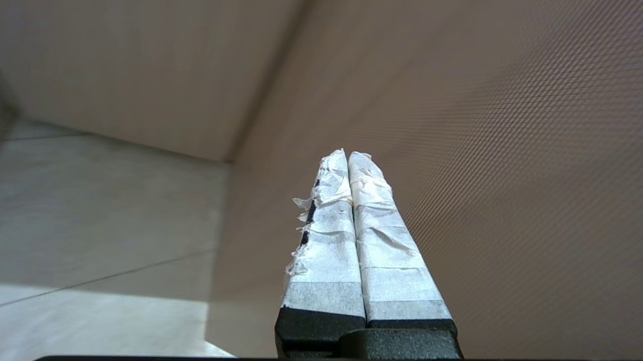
(1) What distance separates pixel (21, 77) from the camera? A rough figure will do. Reply in plain English.
Solution: Pixel (21, 77) sits about 542 millimeters away.
(2) How far does pixel (24, 247) lie from the point of view of this shot? A rough figure will do. Reply in plain English.
Solution: About 630 millimeters.
(3) Quick one: depth of pixel (156, 48)? A rough figure will do. Reply in plain English.
Solution: Estimated at 475 millimeters.
(4) Which sits closer to the camera, pixel (120, 150) or pixel (10, 205), in this frame? Reply in plain English.
Solution: Pixel (10, 205) is closer.
